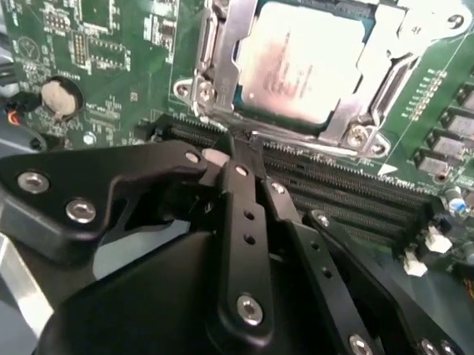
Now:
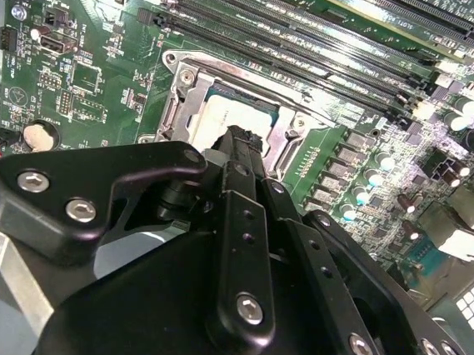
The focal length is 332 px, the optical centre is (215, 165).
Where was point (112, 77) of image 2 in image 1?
[128, 2]
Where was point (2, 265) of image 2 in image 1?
on the gripper
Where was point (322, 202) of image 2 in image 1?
[448, 155]
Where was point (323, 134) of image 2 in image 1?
[455, 46]
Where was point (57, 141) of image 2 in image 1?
[81, 100]
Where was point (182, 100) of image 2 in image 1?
[223, 20]
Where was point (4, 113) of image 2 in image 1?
[20, 73]
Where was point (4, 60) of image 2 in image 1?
[3, 3]
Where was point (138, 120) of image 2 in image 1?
[170, 60]
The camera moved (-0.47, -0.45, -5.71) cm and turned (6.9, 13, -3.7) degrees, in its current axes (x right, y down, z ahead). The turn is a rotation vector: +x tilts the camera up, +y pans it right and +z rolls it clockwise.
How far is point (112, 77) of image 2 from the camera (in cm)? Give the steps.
Match in image 1: (128, 2)
Lens distortion: small
With the camera's turn undone = (128, 2) rotated by (-6.9, -13, 3.7) degrees = (58, 30)
Disparity in x = 58 - 112 = -54 px
Pixels from centre = 58 - 215 = -157 px
Depth = (focal length * move right - pixels from centre * move ahead) / disparity = (332 * (-0.47) - (-157) * (-5.71)) / (-54) = (-156.04 - 896.47) / (-54) = -1052.51 / (-54) = 19.5 cm
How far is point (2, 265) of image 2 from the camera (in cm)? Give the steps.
Match in image 1: it moves with the camera, so can't triangulate
Estimated depth ≈ 7.0 cm
